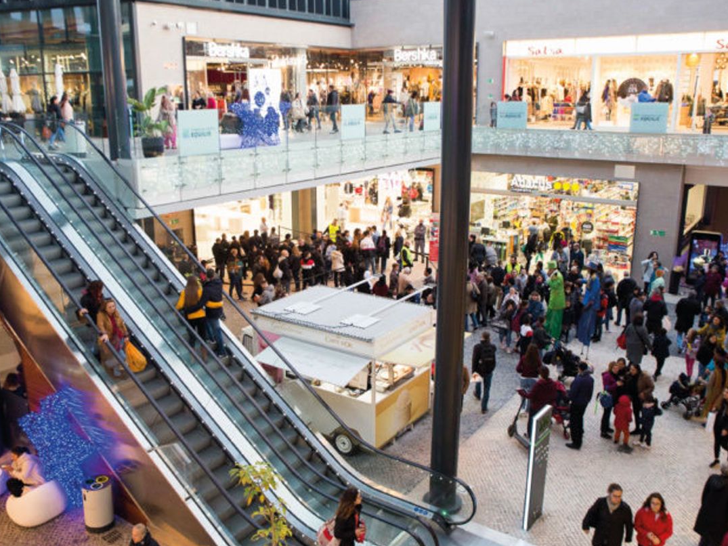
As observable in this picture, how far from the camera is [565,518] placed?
943cm

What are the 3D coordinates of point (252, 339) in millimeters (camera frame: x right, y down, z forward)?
(-1994, 1180, 12653)

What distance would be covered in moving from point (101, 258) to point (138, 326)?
157 cm

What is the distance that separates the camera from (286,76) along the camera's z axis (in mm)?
29596

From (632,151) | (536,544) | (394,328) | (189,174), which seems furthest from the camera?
(632,151)

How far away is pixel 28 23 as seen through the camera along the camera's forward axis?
24069 millimetres

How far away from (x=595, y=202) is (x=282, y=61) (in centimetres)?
1445

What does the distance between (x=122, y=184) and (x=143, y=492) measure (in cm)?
608

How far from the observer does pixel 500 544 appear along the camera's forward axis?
879 cm

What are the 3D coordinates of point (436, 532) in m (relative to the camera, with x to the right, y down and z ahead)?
(0.92, 3.30, 8.96)

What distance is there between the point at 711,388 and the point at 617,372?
1568 mm

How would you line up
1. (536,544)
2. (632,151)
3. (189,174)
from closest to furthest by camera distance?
1. (536,544)
2. (189,174)
3. (632,151)

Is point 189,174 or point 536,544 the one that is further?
point 189,174

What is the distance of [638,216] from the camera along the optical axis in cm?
2078

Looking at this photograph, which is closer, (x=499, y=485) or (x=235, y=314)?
(x=499, y=485)

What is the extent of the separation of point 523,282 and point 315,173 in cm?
622

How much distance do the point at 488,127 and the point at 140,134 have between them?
40.6 ft

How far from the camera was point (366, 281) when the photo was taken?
14.9 meters

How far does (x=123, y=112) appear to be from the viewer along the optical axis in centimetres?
1438

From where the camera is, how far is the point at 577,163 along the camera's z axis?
21.7 m

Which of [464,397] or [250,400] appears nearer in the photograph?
[250,400]

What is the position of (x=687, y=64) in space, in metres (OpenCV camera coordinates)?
(10.82, -6.96, 23.56)

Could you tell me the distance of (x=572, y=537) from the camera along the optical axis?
9024mm
